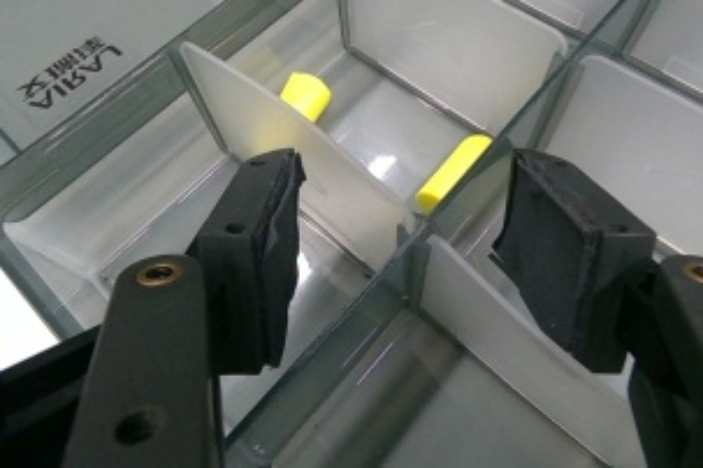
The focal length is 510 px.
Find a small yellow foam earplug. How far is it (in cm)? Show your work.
Position in the image: (305, 93)
Edges: (287, 79), (326, 108)
Size in pixels = √((326 − 287)² + (108 − 79)²) = 49 px
Real size ≈ 1.3 cm
Depth = focal length × real size ÷ size in pixels = 510 × 1.3 ÷ 49 = 13.5 cm
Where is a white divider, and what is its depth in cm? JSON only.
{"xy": [353, 207], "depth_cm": 9.3}
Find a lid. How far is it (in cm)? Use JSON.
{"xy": [31, 3], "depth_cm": 16.9}
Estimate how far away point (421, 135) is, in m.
0.14
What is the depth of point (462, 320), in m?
0.09
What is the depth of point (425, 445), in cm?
10.3
